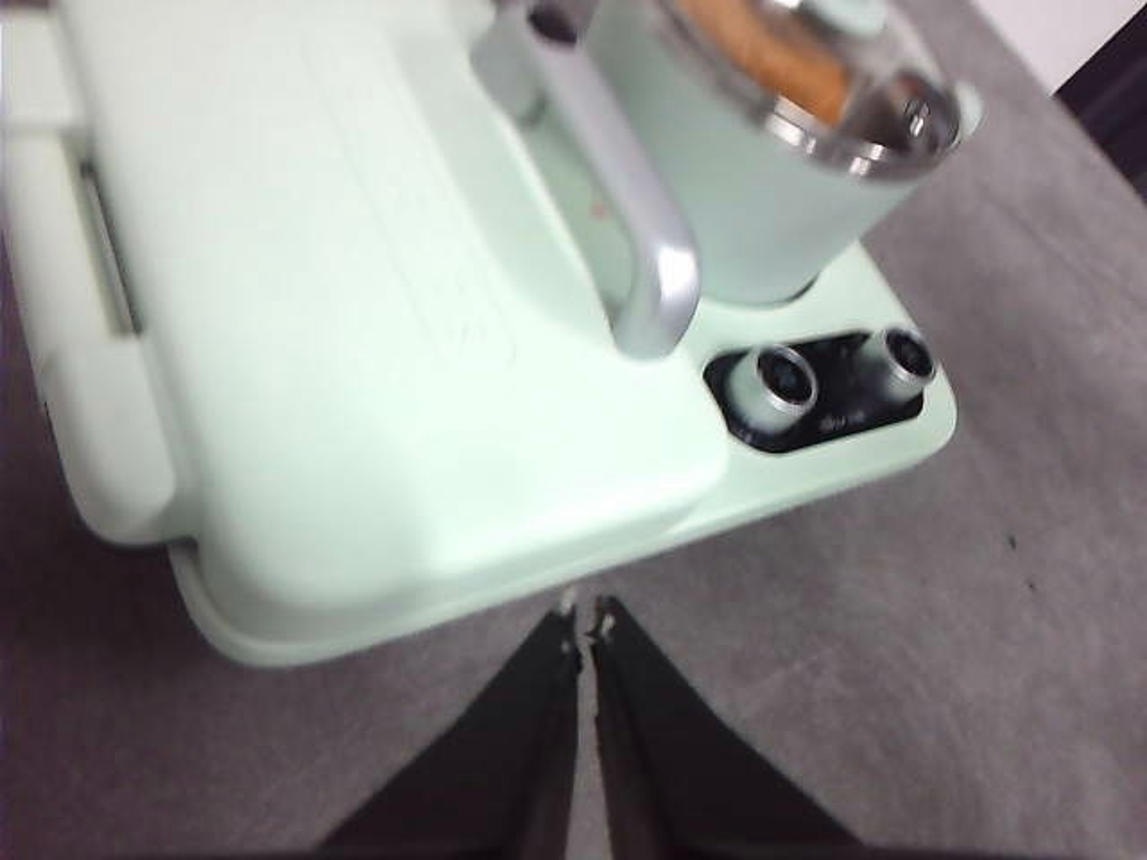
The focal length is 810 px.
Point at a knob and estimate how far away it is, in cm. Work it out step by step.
Location: (775, 389)
Edge pixels: (742, 359), (802, 418)
Apparent size = √((802 − 742)² + (418 − 359)²) = 84 px
True size ≈ 3.3 cm
Distance = focal length × true size ÷ apparent size = 810 × 3.3 ÷ 84 = 31.8 cm
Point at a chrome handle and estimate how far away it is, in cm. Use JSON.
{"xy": [531, 63], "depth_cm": 28.7}
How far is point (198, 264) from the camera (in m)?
0.226
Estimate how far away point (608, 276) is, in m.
0.285
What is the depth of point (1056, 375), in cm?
56.9
